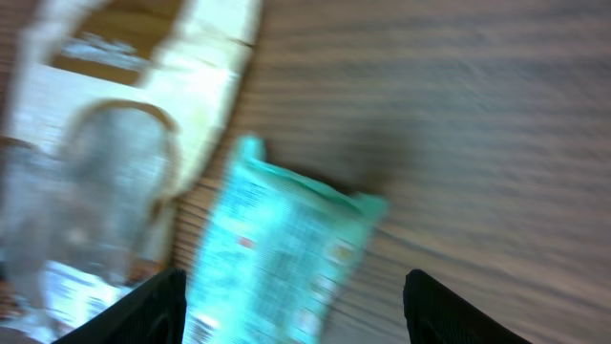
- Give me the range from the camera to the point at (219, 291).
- 6.1 in
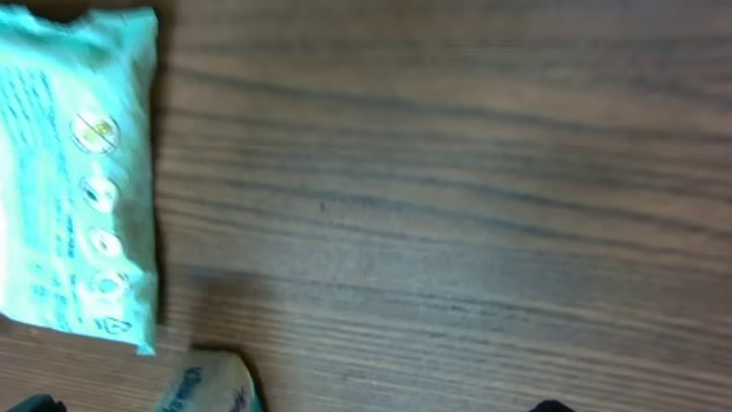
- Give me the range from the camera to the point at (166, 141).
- 6.3 in
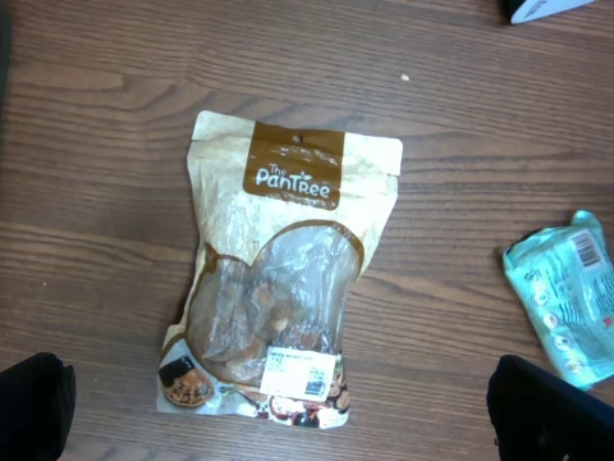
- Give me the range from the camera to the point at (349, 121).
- 13.2 in
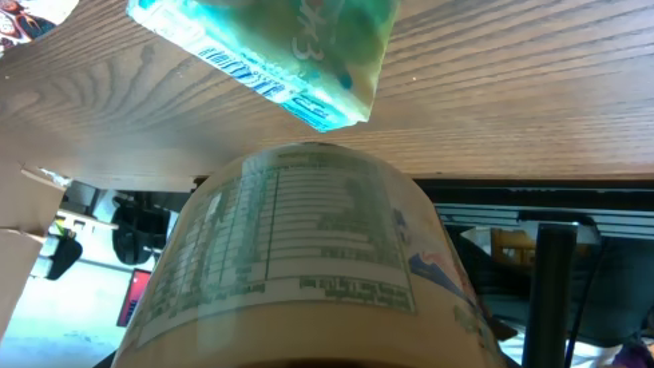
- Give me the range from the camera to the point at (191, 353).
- 2.3 in
